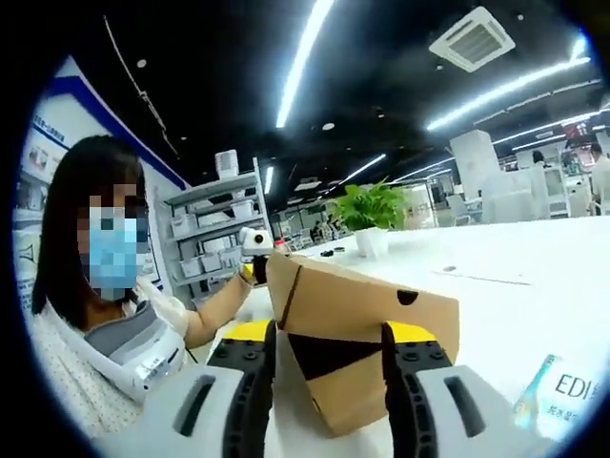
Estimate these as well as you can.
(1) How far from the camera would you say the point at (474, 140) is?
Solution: About 3.50 m
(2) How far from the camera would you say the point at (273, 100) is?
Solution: About 2.25 m
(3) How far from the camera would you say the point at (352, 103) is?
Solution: About 2.63 m
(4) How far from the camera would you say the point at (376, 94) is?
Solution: About 2.44 m
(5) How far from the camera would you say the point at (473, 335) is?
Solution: About 0.19 m
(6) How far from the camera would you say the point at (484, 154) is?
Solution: About 3.37 m
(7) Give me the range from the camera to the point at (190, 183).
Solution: About 3.57 m
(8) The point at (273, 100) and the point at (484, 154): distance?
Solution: About 4.75 m
